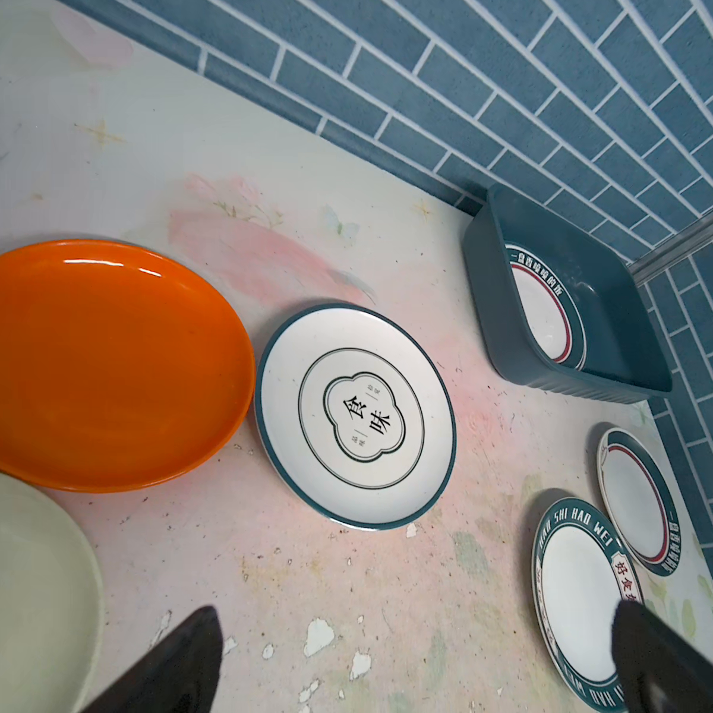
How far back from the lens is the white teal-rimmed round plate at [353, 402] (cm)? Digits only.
33.5
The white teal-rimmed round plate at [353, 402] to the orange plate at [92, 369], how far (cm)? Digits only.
17.2
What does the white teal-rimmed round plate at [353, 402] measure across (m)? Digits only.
0.178
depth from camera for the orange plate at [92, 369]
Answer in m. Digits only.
0.237
